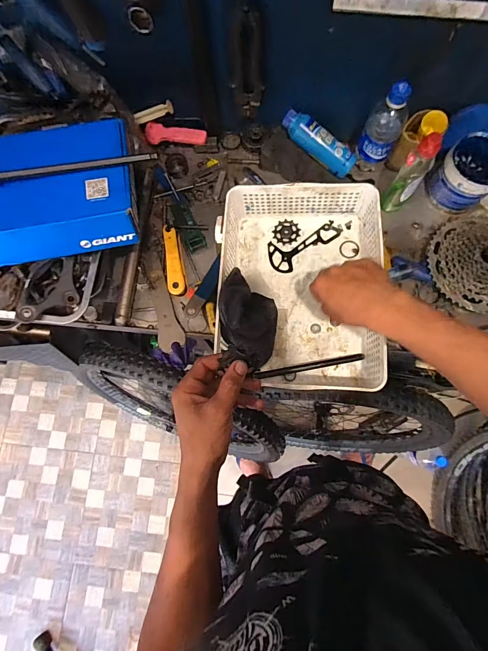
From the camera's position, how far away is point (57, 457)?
1.38m

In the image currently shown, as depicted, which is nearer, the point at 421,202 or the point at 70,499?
the point at 421,202

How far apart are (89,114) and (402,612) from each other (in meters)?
0.73

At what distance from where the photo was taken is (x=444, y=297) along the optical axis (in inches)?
23.23

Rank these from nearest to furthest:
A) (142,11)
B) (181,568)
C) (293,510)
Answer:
(181,568) → (293,510) → (142,11)

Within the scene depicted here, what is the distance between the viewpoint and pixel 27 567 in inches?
50.09

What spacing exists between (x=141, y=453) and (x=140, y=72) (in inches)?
49.37

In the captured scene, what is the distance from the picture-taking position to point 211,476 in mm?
371

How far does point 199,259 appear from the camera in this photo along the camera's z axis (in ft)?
2.11

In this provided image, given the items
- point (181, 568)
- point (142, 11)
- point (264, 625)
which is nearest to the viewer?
point (264, 625)

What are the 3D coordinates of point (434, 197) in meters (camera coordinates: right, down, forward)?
(0.363, -0.244, 0.643)

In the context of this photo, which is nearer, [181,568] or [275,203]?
[181,568]

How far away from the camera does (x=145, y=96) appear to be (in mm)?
611

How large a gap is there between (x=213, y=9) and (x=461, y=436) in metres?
1.39

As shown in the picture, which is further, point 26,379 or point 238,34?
point 26,379

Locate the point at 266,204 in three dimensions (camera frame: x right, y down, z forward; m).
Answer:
(0.040, -0.214, 0.599)

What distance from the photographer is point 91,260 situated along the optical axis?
541 millimetres

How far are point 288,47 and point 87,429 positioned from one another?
1.43 metres

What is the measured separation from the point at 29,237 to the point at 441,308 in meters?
0.68

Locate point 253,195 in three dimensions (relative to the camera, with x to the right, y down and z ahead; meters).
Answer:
(0.017, -0.223, 0.581)

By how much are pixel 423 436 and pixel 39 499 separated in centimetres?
141.9

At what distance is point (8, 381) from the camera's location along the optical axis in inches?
57.21

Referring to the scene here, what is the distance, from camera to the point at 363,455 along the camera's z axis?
1296 mm
